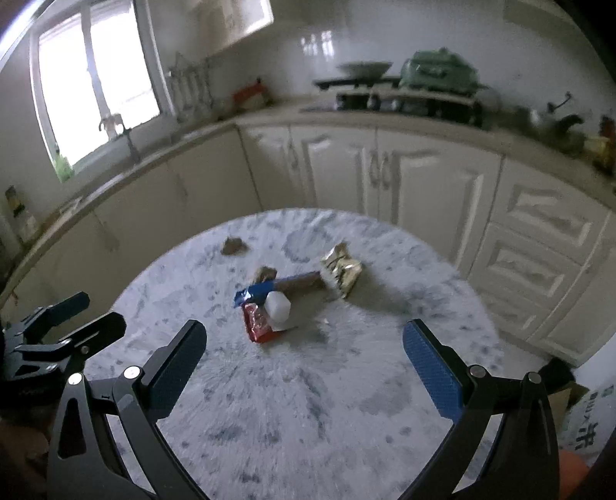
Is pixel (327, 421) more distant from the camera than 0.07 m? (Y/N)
Y
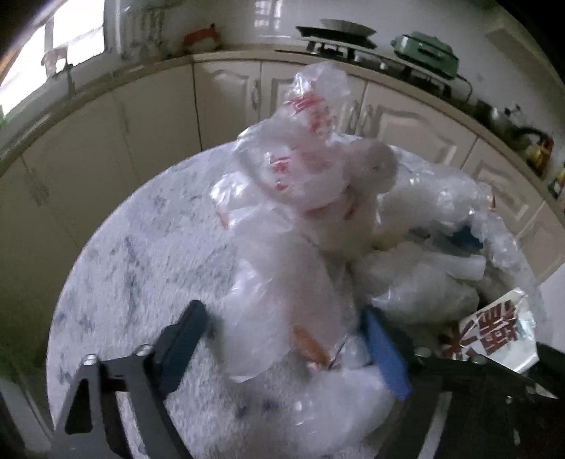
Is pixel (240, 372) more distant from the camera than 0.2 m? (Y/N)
N
